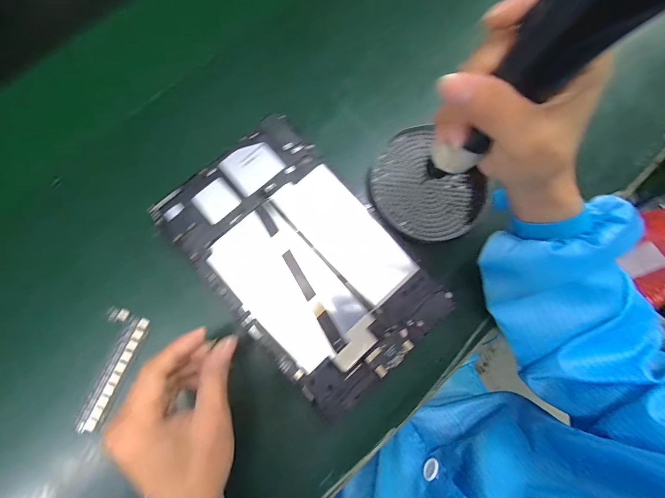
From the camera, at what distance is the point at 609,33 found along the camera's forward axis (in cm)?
13.8

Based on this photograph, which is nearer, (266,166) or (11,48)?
(266,166)

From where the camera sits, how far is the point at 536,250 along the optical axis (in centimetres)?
23.5

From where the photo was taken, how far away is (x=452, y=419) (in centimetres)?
39.1

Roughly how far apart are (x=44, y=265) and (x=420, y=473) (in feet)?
1.821

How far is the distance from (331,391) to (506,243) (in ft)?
0.608

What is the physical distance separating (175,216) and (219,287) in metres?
0.074

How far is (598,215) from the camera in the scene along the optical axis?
23.8 cm

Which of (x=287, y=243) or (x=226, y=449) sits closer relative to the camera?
(x=226, y=449)

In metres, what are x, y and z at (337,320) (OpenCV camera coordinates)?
(0.004, 0.062, 0.290)

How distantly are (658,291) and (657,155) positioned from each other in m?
0.328

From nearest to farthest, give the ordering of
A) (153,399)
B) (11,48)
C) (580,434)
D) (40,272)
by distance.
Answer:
1. (153,399)
2. (580,434)
3. (40,272)
4. (11,48)

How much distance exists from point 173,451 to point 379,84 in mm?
347

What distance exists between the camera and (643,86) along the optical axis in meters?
0.342

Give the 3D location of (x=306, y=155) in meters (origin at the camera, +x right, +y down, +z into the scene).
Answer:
(-0.024, -0.087, 0.307)

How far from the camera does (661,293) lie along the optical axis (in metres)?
0.552

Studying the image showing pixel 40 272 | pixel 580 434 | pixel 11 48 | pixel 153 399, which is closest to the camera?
pixel 153 399

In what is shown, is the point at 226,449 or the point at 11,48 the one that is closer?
the point at 226,449

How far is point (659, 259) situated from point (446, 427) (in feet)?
1.533

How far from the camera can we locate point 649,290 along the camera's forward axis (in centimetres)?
56.7

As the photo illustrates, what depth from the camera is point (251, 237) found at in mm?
295

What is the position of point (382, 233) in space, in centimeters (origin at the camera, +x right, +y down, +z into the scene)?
(4.5, -1.5, 30.7)

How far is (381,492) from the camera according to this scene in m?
0.324
